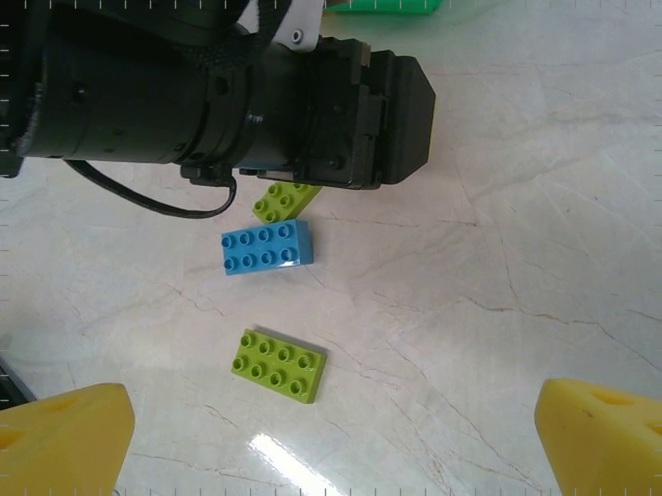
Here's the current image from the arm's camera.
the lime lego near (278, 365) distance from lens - 266 millimeters.
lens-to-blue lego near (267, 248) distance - 286 millimeters.
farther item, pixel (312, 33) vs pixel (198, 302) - Pixel (198, 302).
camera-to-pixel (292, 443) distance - 255 millimeters.
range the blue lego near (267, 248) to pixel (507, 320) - 160 millimeters.
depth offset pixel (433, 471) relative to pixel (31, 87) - 111 millimeters.
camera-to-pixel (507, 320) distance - 224 millimeters.
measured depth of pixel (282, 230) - 282 millimeters.
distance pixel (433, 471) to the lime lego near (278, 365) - 111 millimeters.
